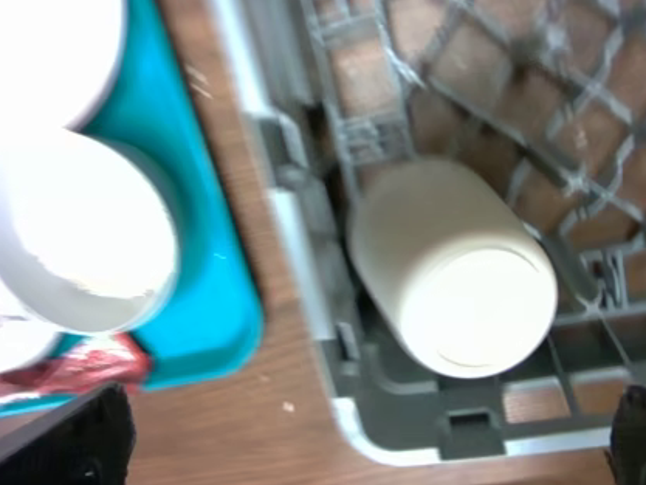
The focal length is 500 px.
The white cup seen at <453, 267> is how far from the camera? roughly 157 millimeters
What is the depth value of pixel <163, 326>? roughly 353 millimeters
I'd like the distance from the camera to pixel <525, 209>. roughly 271 millimeters
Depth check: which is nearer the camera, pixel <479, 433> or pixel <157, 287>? pixel <479, 433>
